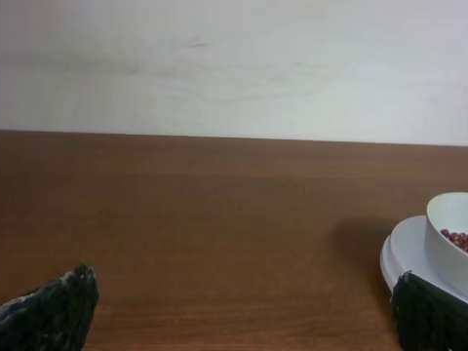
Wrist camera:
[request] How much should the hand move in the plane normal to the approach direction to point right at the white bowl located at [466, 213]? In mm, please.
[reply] The alignment correction needed for the white bowl located at [466, 213] in the gripper frame is 222 millimeters right and 104 millimeters down.
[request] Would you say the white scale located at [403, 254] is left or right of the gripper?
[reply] The answer is right.
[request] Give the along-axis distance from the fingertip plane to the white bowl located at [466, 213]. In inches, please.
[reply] Approximately 8.0 inches.
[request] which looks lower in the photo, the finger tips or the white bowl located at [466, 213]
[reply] The finger tips are lower in the photo.
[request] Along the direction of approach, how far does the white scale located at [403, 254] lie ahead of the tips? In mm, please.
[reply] Estimated 170 millimeters.
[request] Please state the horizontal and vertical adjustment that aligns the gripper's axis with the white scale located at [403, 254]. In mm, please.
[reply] It's 148 millimeters right and 130 millimeters down in the gripper's frame.
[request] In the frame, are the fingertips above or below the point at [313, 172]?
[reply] The fingertips appear below the point at [313, 172] in the frame.
